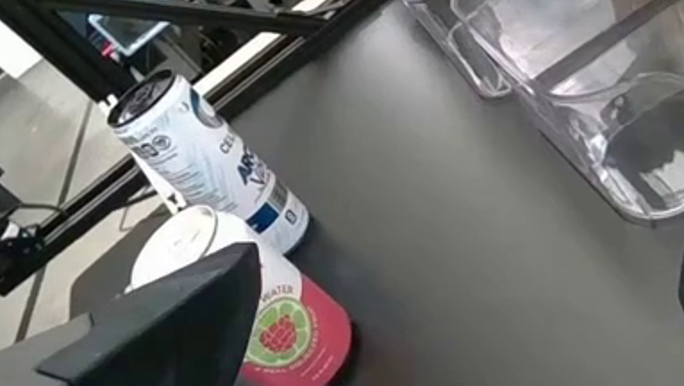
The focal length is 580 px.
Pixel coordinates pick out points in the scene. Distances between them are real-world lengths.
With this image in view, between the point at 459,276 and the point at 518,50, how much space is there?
20.9 cm

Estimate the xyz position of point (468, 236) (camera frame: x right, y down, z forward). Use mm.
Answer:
(81, 28, 365)

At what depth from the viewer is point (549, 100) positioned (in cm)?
25.6

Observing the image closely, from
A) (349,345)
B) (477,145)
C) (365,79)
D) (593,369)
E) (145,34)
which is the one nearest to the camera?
(593,369)

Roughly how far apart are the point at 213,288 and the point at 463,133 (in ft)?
1.20

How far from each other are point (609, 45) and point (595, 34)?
0.067 ft

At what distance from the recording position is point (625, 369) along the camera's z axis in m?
0.26

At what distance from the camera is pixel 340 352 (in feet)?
1.15

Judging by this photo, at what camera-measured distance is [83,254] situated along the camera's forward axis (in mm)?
737

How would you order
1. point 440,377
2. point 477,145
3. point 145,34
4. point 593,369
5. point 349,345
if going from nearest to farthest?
point 593,369, point 440,377, point 349,345, point 477,145, point 145,34

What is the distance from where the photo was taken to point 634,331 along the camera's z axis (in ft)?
0.86

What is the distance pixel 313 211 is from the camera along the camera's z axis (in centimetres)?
48.8

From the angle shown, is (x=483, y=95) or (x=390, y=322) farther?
(x=483, y=95)

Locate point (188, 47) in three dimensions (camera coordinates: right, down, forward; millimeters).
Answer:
(-662, -641, 2617)

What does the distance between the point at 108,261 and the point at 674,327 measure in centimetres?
58.9

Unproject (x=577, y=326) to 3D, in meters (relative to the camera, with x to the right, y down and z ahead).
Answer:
(0.119, 0.067, 0.283)

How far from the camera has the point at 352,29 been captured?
68.3 centimetres

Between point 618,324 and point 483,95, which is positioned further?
point 483,95

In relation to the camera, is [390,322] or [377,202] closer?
[390,322]

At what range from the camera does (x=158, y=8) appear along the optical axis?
0.62 m

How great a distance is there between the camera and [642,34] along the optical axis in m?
0.38

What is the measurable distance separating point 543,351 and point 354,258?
16.6 cm

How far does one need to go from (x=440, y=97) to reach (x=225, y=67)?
0.41 metres
